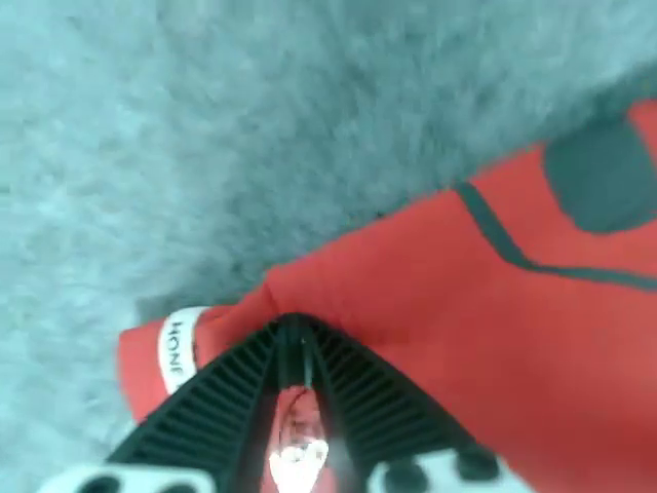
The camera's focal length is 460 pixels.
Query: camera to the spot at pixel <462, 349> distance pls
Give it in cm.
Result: 12.2 cm
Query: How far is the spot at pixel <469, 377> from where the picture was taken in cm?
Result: 12.2 cm
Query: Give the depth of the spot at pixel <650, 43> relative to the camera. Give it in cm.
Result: 11.2 cm
